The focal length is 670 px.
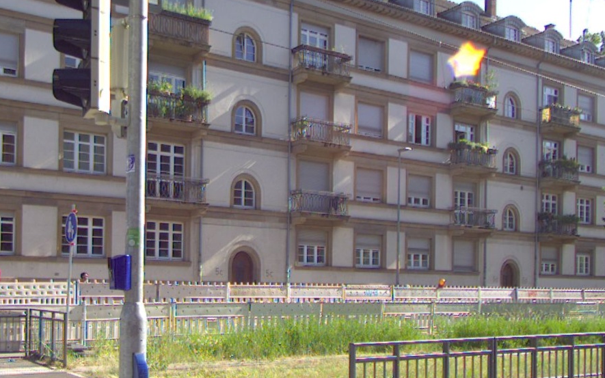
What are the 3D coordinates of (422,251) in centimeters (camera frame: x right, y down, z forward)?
(632, 333, 3802)

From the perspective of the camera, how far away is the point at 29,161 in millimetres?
24048

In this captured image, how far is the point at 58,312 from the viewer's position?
13.2m

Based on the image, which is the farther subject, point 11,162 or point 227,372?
point 11,162

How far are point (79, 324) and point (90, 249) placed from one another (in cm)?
1255

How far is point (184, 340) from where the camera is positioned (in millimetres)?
13648

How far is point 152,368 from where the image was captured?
11.1 m

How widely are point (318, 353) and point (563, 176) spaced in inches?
1339

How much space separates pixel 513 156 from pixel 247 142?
62.9 ft

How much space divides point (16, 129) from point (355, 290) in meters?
13.5

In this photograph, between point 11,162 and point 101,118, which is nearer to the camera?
point 101,118

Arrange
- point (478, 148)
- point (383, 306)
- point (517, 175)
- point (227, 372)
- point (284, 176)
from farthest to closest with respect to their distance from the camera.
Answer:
point (517, 175), point (478, 148), point (284, 176), point (383, 306), point (227, 372)

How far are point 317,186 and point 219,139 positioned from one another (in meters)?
5.97

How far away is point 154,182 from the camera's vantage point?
90.7ft

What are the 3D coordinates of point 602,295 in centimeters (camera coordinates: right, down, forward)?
(1080, 386, 2675)

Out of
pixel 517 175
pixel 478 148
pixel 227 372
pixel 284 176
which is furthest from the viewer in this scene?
pixel 517 175

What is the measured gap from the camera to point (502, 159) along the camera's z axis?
4255 centimetres

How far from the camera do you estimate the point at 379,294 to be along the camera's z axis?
1917 centimetres

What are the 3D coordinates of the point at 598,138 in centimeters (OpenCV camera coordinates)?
(1885, -292, 4868)

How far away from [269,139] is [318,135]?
3.22 meters

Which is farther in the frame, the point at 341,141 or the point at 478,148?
the point at 478,148

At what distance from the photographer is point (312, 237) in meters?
32.8

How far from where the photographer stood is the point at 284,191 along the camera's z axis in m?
31.6
